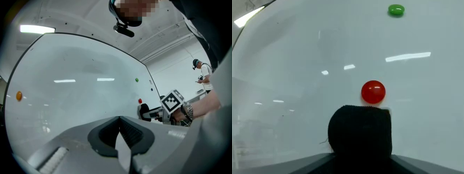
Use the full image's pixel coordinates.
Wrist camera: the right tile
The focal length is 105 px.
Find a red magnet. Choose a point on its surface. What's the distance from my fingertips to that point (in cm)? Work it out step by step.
Where the fingertips would meet: at (356, 152), depth ~ 10.7 cm
Red magnet: at (372, 91), depth ~ 12.4 cm
Forward = object depth - fingertip depth = 12.4 - 10.7 = 1.7 cm
Right of the fingertips ~ 1.8 cm
Down from the fingertips ~ -6.6 cm
Distance = sqrt(forward**2 + right**2 + down**2) = sqrt(1.7**2 + 1.8**2 + (-6.6)**2) = 7.0 cm
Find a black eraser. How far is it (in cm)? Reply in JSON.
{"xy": [359, 150], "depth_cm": 8.9}
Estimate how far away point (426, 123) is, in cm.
11.6
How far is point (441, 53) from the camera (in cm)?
12.9
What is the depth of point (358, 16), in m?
0.16
